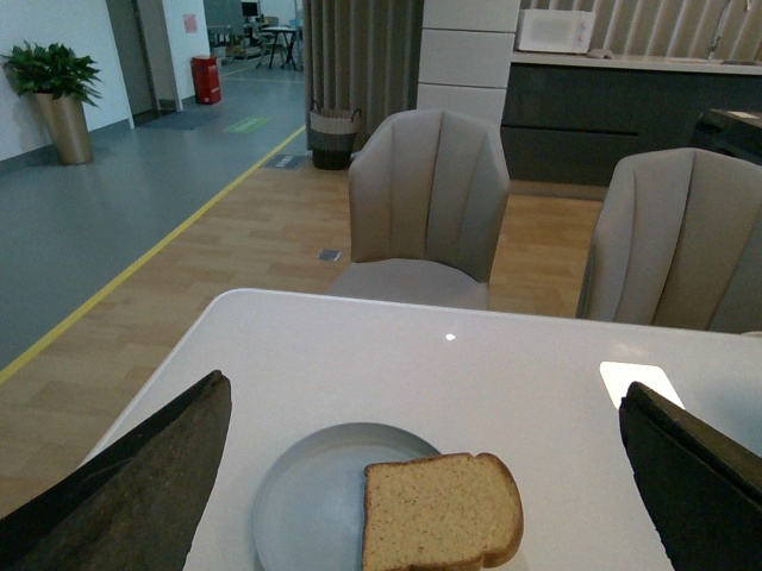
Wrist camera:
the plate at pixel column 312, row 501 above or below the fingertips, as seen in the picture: below
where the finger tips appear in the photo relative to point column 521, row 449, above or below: above
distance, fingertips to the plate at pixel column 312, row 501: 40.2cm
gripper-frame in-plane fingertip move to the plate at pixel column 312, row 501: 7.4cm left; 33.2cm down
